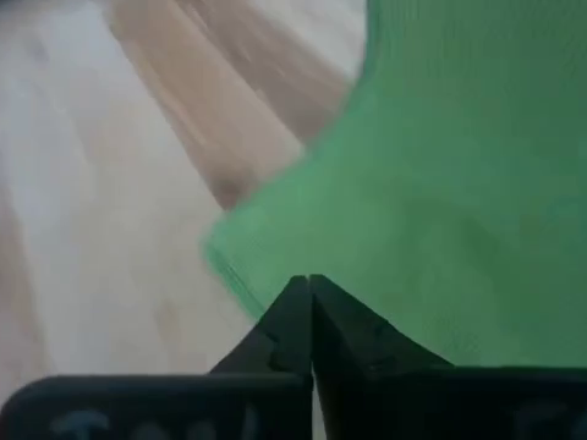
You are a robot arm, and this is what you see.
Please tell me the depth of the surface at x=99, y=300 as seen from the camera. Report lengths in centimeters. Just the number. -> 14.8
Which one is farther, camera-wise: the surface at x=476, y=142 or the surface at x=445, y=324? -> surface at x=476, y=142
what's the real distance the surface at x=506, y=59 to the surface at x=476, y=142
Report lengths in centimeters. Just the number. -> 3.3
distance camera the surface at x=544, y=92
Report lengths in centimeters. Just the number. -> 14.8
